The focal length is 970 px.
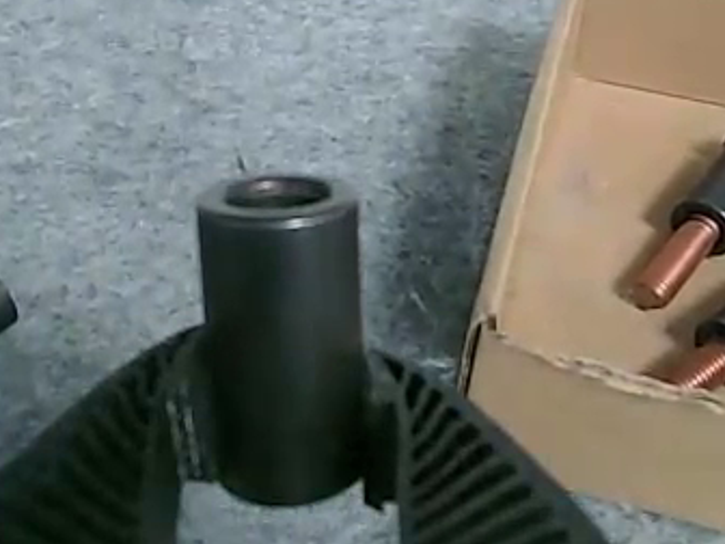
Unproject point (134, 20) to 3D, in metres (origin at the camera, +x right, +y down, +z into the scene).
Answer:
(-0.079, -0.087, 0.331)

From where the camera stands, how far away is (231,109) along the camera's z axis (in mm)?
302

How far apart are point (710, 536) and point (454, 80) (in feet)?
0.531

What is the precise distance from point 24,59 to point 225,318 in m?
0.232

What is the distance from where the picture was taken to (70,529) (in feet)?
0.296

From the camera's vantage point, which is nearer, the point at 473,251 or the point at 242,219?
the point at 242,219

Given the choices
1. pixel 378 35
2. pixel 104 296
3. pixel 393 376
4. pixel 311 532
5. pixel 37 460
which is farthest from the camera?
pixel 378 35

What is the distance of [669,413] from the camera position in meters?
0.188

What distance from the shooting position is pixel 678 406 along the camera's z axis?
0.185 m

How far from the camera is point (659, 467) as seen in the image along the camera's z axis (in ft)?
0.667

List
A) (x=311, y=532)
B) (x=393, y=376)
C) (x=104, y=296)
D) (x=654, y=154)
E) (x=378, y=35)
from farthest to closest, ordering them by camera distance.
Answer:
(x=378, y=35) → (x=654, y=154) → (x=104, y=296) → (x=311, y=532) → (x=393, y=376)

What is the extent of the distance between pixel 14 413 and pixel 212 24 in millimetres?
161

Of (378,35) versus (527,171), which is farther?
(378,35)

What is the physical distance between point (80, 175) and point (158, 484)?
195 millimetres

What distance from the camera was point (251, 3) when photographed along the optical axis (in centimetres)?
34.1

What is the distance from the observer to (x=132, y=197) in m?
0.274

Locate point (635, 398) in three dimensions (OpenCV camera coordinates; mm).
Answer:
(51, 23, 187)

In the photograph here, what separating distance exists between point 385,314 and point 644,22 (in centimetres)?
12.6

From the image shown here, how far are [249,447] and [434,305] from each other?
0.137m

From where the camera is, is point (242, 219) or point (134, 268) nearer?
point (242, 219)

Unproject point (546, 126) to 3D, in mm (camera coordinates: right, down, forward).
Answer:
(48, -38, 254)

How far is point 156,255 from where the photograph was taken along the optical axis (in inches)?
10.24

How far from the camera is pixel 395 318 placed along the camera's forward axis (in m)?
0.249
